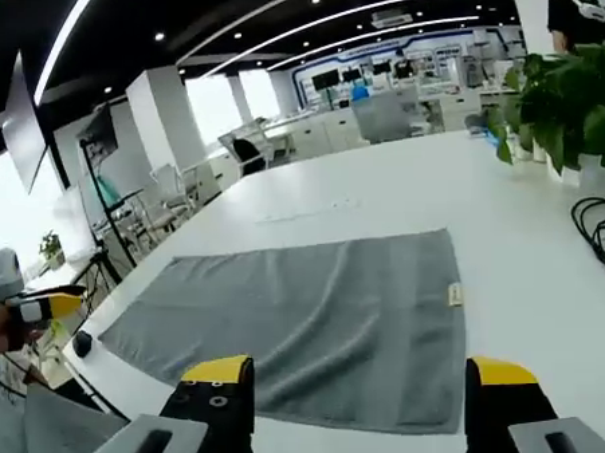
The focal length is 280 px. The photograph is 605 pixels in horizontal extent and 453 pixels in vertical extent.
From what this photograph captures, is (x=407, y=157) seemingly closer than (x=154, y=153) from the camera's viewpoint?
Yes

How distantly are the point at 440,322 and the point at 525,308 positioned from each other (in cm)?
10.6

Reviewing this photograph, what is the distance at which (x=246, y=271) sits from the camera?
0.55 metres

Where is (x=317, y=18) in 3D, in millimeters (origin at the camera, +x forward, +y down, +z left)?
(4510, -4136, -88)

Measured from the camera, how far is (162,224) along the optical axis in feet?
9.94

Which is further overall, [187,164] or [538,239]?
[187,164]

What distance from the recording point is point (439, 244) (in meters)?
0.41

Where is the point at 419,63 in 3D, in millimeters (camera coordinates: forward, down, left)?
(5306, -3798, -2497)

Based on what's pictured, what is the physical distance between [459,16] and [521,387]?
7.40 metres

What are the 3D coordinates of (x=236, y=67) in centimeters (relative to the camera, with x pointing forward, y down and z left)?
(596.2, -380.0, 173.4)

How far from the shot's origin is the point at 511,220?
0.38 metres

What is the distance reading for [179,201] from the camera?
332.7 cm

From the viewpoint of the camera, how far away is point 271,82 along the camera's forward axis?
6278mm

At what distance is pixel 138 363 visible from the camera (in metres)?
0.40

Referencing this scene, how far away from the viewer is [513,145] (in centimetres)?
50.8

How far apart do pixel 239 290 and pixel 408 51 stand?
268.65 inches

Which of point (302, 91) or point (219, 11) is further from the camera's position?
point (302, 91)

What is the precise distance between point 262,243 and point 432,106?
8.440ft

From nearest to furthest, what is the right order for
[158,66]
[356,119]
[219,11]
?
[356,119], [219,11], [158,66]

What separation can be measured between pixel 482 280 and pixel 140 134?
527.2 cm

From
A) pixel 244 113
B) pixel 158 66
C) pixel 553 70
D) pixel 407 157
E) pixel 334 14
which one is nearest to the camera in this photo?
pixel 553 70

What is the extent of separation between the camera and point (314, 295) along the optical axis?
41.2 centimetres

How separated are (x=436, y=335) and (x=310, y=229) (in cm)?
38.9
